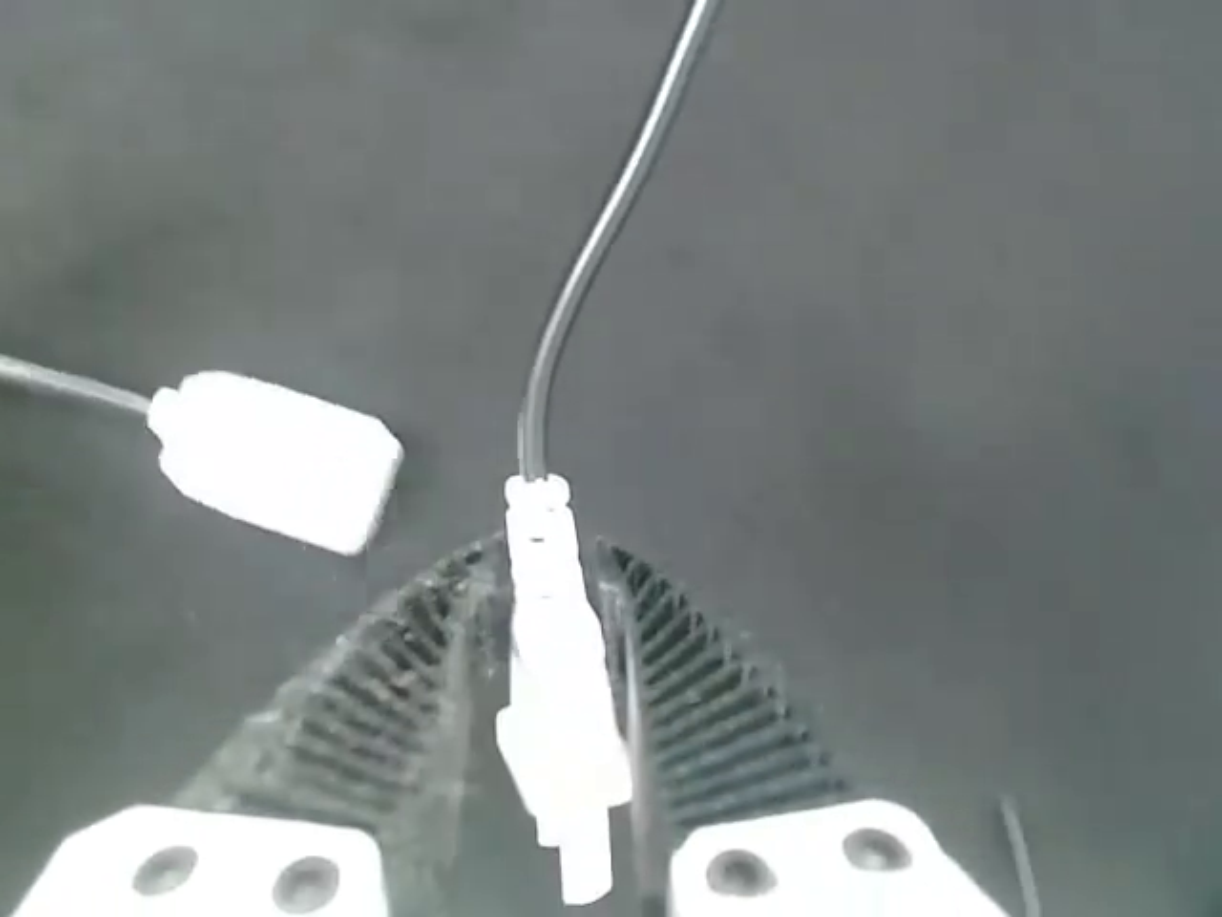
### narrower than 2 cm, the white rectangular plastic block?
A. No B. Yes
A.

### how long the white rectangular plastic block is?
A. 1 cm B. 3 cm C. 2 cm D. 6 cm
D.

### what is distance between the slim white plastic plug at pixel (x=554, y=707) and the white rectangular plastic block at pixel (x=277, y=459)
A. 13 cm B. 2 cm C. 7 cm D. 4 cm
A.

